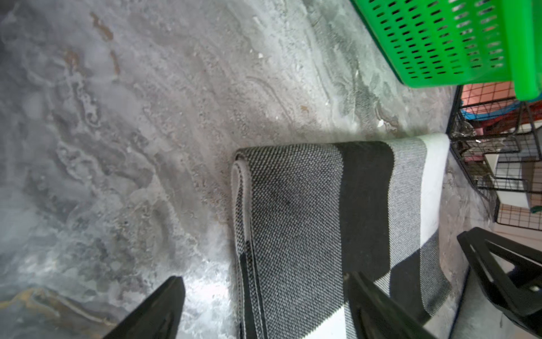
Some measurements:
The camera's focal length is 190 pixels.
Question: The gripper must shift which way to line up with the green basket at (x=447, y=43), left or right?
Answer: right

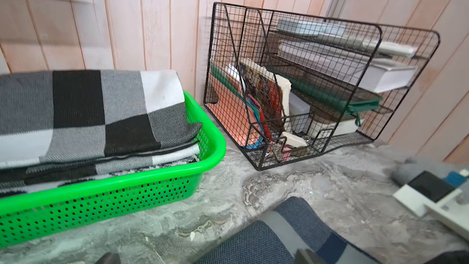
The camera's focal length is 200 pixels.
Question: The gripper must shift which way to line up with the green basket at (x=1, y=223), left or right?
Answer: left

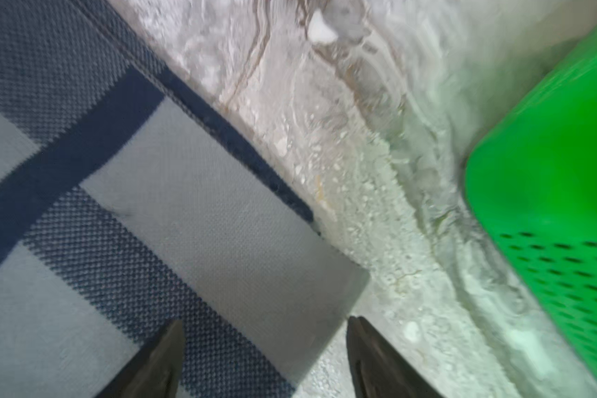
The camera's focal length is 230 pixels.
Question: The gripper must shift which way to line up with the green basket at (x=537, y=164), left or right?
Answer: right

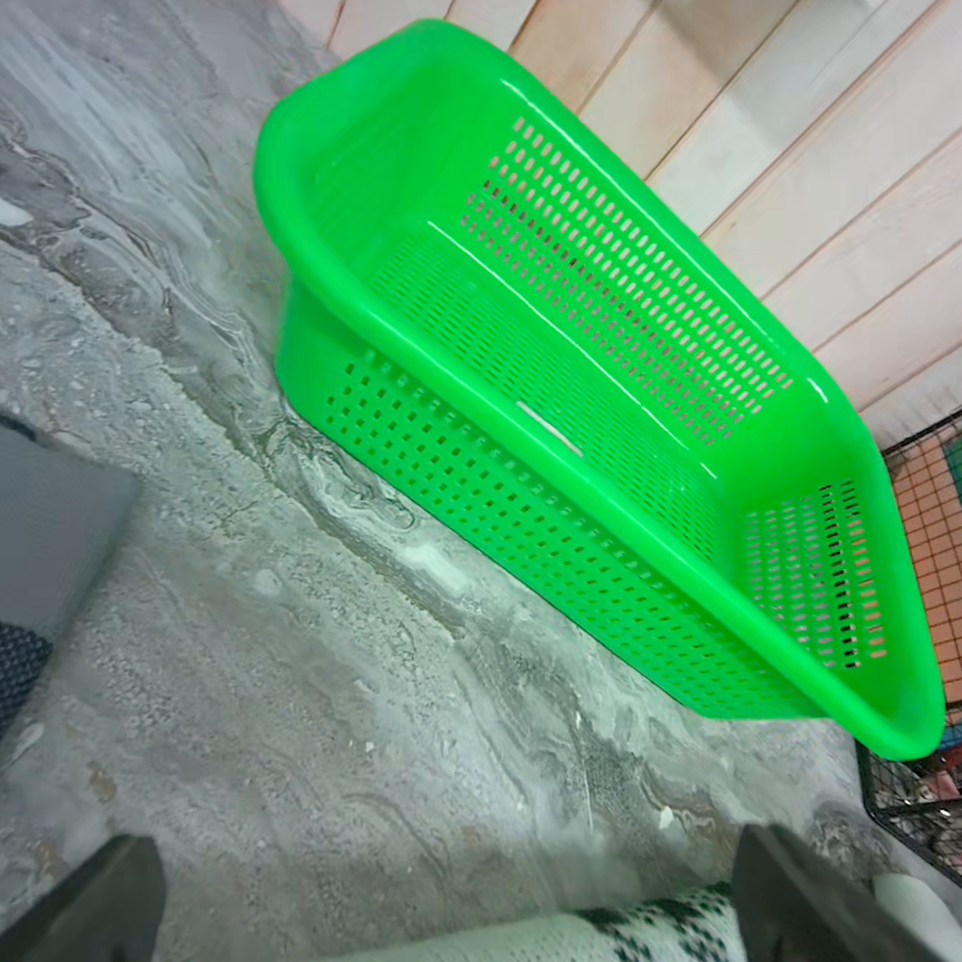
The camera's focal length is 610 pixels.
Question: The gripper must shift which way to line up with the green basket at (x=526, y=351), left or right?
Answer: right

